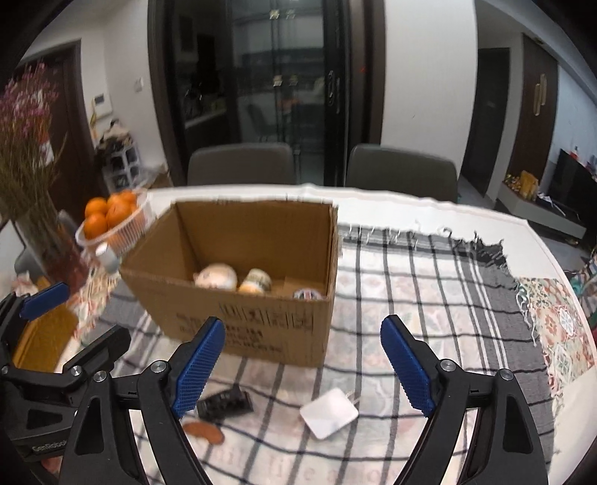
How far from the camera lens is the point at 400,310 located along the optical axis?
32.5cm

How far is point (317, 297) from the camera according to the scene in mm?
317

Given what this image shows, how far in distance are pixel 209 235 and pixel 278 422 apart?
275mm

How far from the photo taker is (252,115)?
1.314 m

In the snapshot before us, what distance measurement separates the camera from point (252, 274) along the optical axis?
33.2 cm

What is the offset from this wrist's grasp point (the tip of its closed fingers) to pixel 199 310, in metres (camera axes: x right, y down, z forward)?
(-0.100, 0.015, 0.073)

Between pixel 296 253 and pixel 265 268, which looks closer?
pixel 296 253

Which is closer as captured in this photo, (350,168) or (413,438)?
(413,438)

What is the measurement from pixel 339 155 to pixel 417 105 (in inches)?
25.05

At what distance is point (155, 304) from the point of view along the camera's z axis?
217 millimetres

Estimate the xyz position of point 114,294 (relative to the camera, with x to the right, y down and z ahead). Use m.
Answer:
(-0.381, 0.077, 0.350)

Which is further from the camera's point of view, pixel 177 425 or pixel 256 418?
pixel 256 418

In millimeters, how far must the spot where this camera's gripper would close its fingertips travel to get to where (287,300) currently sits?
39

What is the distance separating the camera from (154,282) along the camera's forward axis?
0.186 metres

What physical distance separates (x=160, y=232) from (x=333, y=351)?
0.924ft

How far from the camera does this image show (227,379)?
255mm

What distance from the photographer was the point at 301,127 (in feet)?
4.424

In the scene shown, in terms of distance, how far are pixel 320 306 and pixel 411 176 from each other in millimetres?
618

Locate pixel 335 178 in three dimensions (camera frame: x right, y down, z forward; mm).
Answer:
(241, -560, 1559)

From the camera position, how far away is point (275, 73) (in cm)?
109.3

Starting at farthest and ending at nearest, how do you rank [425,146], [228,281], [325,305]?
[425,146]
[228,281]
[325,305]

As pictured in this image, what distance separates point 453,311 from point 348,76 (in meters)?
1.401

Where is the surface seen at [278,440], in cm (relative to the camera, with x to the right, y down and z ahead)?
(-2.6, 20.8, 19.9)

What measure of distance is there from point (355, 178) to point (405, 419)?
611 mm

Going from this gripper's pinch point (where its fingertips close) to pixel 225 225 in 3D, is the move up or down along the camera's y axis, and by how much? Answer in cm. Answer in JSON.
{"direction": "up", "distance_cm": 8.1}

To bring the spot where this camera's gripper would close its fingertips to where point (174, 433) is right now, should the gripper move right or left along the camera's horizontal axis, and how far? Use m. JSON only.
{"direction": "left", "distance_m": 0.037}

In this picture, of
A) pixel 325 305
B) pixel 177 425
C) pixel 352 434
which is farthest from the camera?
pixel 352 434
